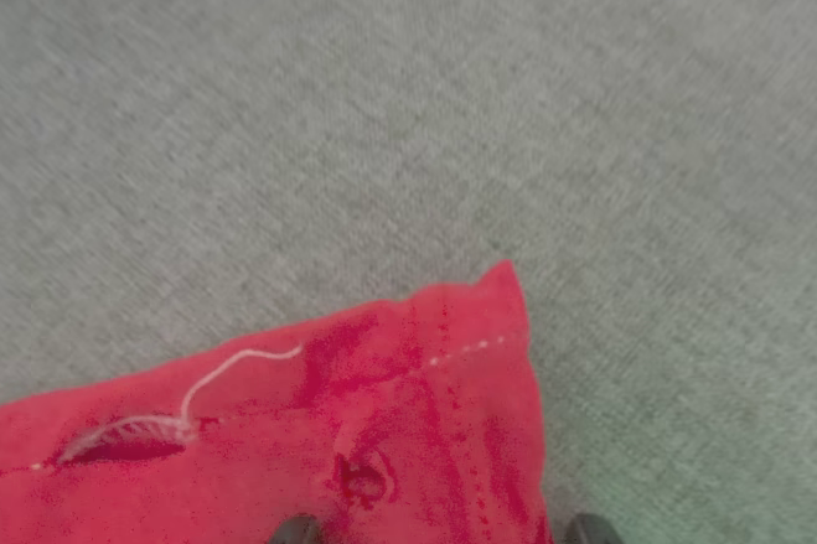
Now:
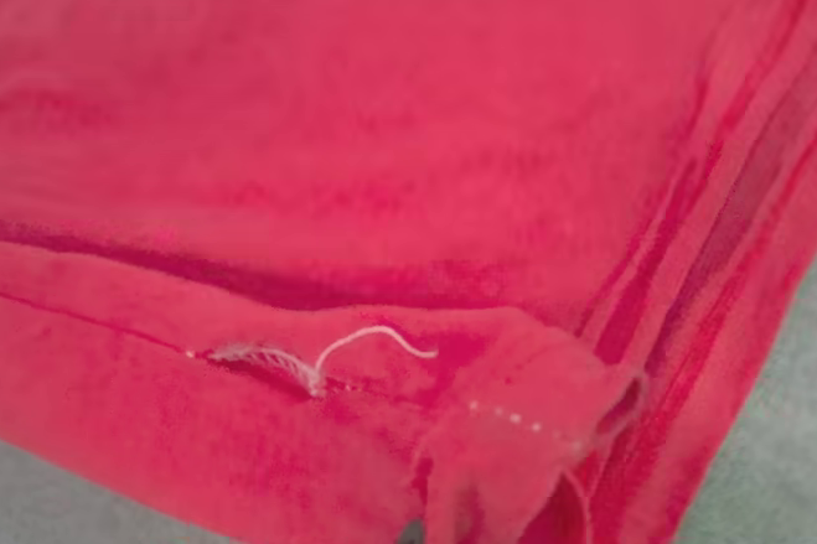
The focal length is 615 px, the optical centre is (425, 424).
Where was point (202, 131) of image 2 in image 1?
out of view
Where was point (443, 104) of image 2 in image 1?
out of view
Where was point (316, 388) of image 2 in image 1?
moved
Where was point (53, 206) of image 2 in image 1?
out of view
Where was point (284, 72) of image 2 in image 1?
out of view
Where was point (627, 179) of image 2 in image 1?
out of view
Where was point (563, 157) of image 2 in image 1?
out of view
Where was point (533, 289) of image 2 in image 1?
out of view
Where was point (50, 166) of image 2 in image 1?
out of view
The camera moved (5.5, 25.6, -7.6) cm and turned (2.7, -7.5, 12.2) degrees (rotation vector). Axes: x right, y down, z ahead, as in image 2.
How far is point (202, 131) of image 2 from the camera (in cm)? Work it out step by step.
In image 1: out of view, so can't triangulate
Depth ≈ 16.6 cm
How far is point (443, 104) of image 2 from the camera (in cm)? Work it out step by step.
In image 1: out of view, so can't triangulate
Depth ≈ 15.1 cm
